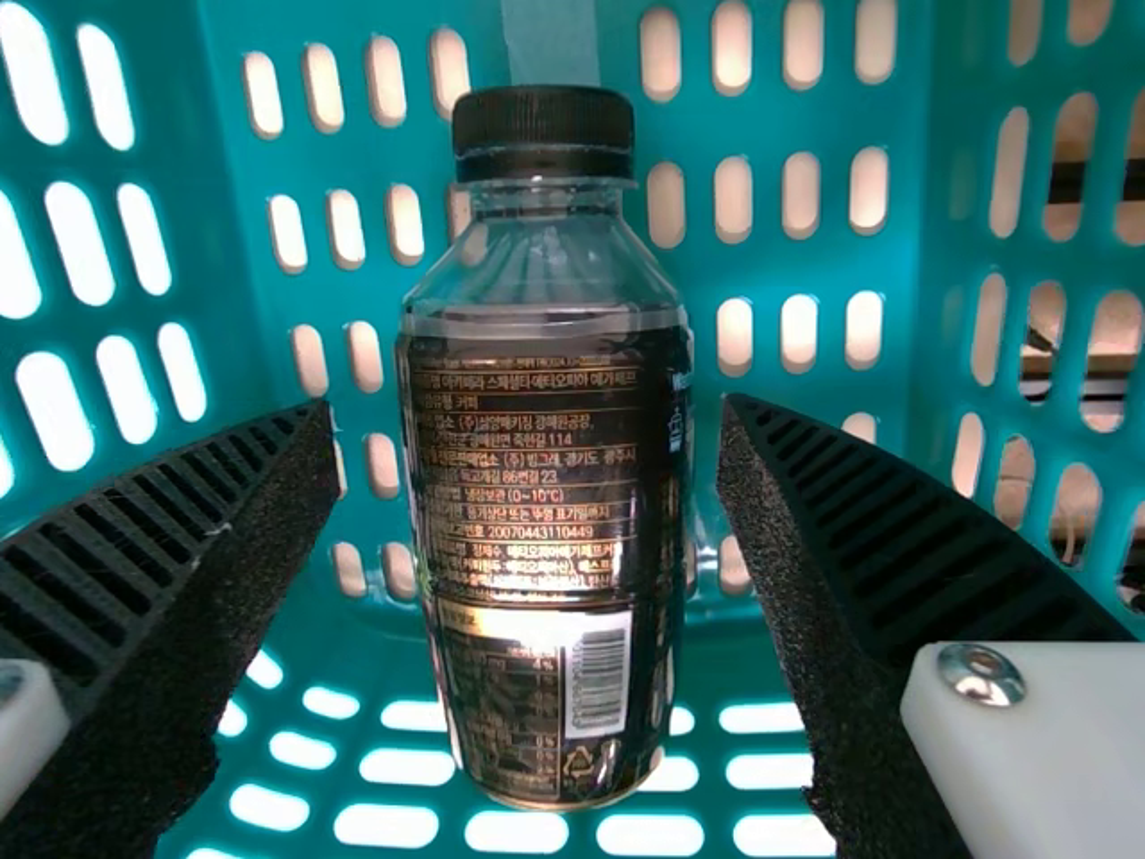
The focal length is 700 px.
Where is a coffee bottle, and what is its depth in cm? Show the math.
Location: (546, 539)
Opposite edges: (544, 86), (544, 809)
Span in pixels = 809 - 86 = 723 px
True span: about 16.3 cm
Distance from the camera = focal length * true span / span in pixels = 700 * 16.3 / 723 = 15.8 cm
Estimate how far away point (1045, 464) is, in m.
0.15
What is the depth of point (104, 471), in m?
0.16
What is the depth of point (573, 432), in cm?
14.0
